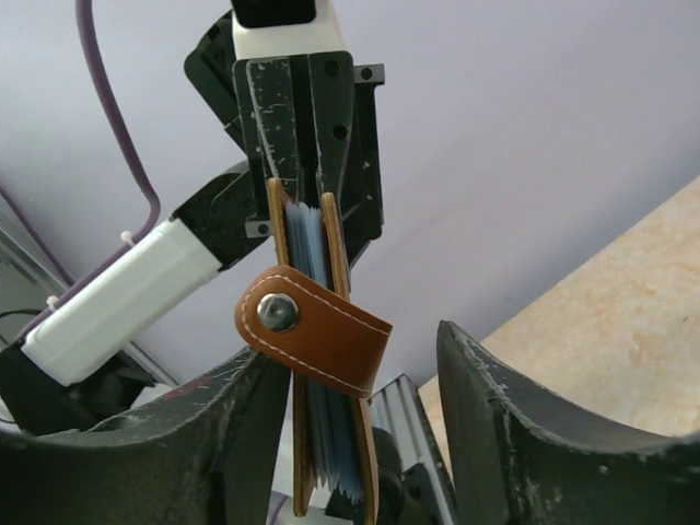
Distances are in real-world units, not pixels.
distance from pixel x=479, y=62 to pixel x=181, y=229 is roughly 19.6 inches
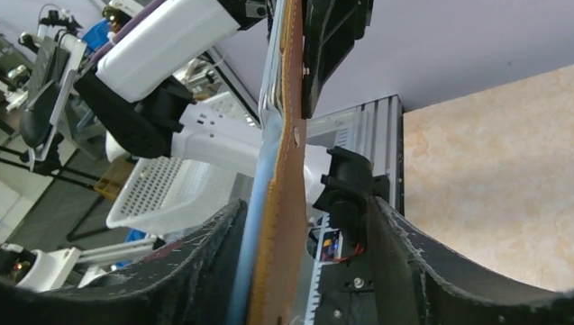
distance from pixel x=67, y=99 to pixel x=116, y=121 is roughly 6.4 inches
